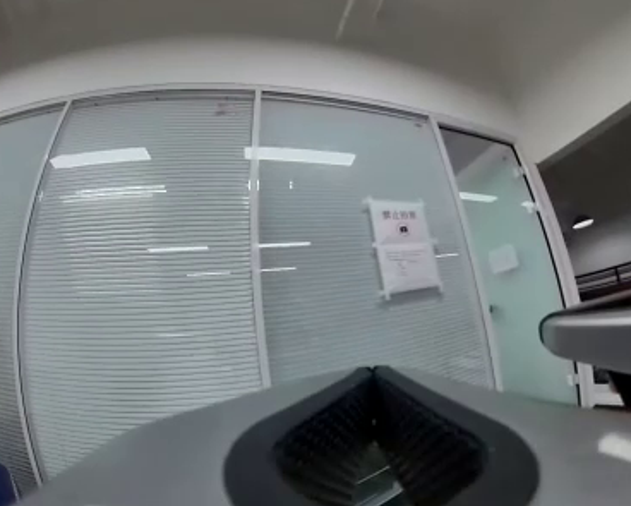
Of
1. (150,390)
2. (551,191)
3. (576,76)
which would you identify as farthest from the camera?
(551,191)

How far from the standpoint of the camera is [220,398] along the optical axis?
855mm

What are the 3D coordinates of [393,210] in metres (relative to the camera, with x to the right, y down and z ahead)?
(0.378, -0.211, 1.203)

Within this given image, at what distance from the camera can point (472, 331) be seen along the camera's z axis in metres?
1.105

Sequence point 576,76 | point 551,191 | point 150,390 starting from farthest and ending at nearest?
1. point 551,191
2. point 576,76
3. point 150,390

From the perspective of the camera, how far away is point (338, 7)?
1617 mm

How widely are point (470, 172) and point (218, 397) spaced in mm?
1871

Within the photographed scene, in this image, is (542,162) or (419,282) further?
(542,162)

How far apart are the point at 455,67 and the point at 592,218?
195.72 inches

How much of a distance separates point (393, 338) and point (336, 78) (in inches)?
59.34

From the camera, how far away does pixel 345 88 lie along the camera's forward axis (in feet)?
4.517

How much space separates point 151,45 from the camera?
122.1 cm

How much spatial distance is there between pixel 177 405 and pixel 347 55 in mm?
2109

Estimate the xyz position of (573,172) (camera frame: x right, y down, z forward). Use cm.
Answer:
(424.4, -134.6, 287.7)

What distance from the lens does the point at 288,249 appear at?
106.3 centimetres

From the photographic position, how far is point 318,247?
1088 millimetres

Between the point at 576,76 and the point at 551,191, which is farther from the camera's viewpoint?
the point at 551,191

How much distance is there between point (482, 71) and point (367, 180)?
205.5cm

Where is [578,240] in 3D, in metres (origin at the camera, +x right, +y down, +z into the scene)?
(5.927, -0.221, 4.033)

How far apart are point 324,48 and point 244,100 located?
74.5 cm

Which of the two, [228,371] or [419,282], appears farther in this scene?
[419,282]

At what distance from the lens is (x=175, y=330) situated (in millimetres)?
895

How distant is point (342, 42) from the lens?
151.3 centimetres
